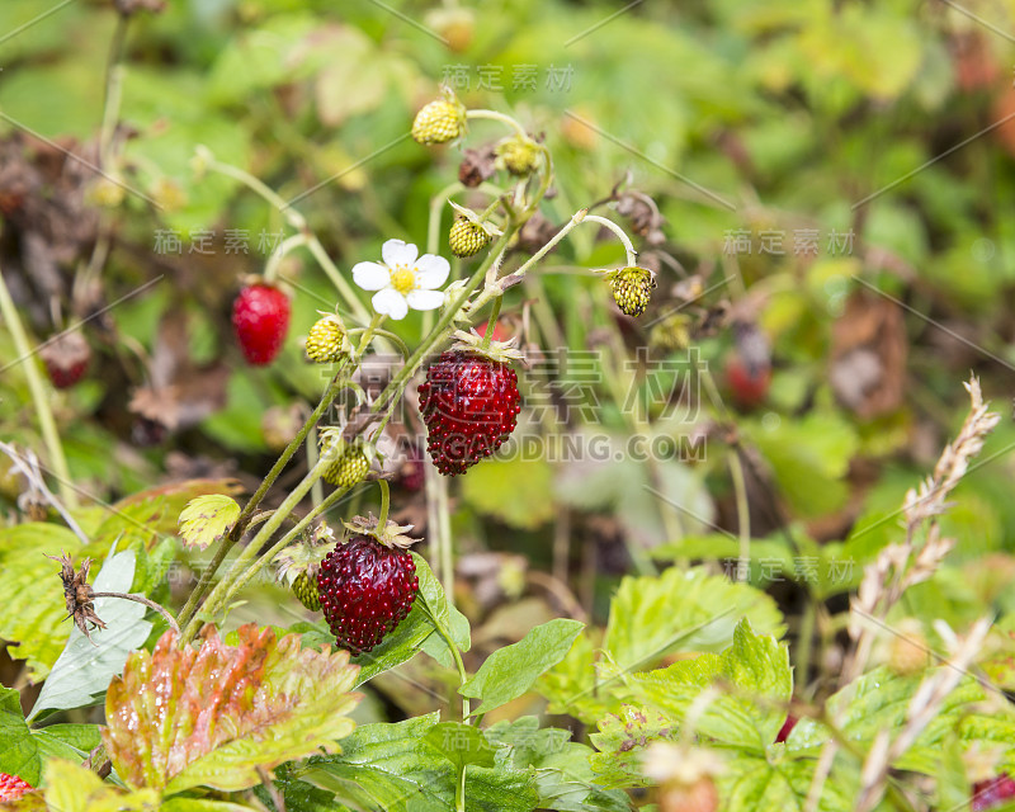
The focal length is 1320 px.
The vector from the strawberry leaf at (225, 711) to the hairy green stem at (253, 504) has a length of 3 cm.
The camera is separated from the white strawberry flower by 20 cm.
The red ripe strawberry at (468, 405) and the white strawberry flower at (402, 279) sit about 2 cm from each other.
